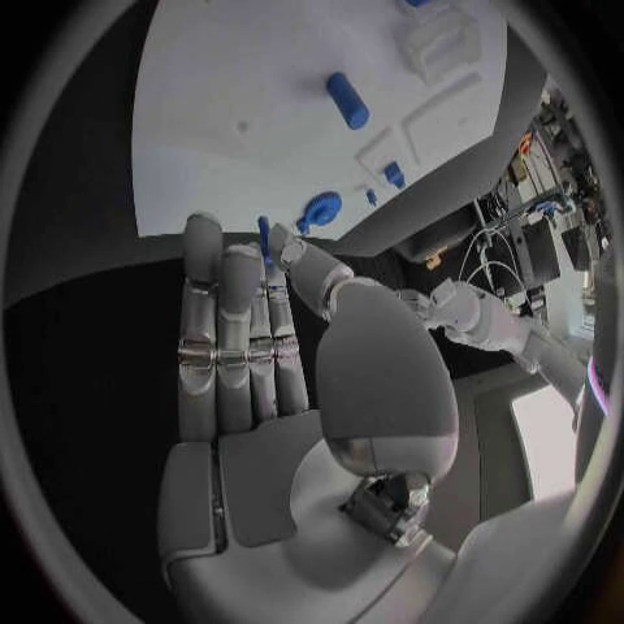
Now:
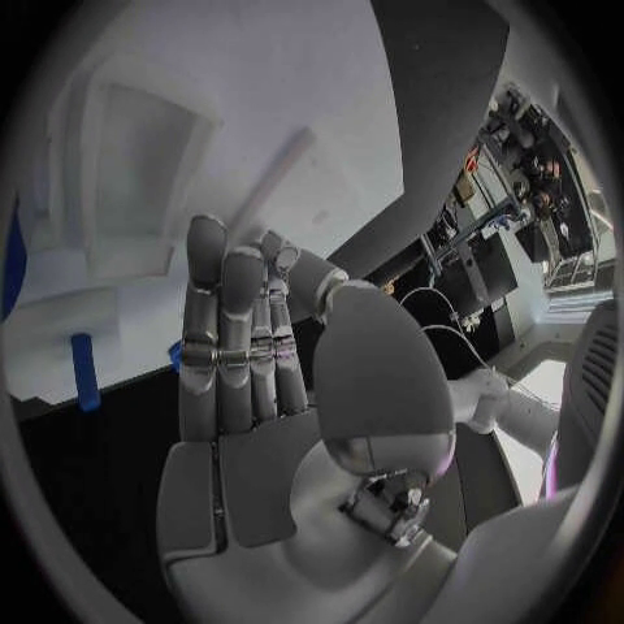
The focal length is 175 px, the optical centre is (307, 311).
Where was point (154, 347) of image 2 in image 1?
[308, 183]
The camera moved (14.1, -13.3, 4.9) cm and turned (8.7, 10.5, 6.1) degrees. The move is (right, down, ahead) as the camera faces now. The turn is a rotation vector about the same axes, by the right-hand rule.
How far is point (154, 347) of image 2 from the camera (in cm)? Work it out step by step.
Match in image 1: (308, 183)
Lens distortion: too large to triangulate
Depth ≈ 16.5 cm
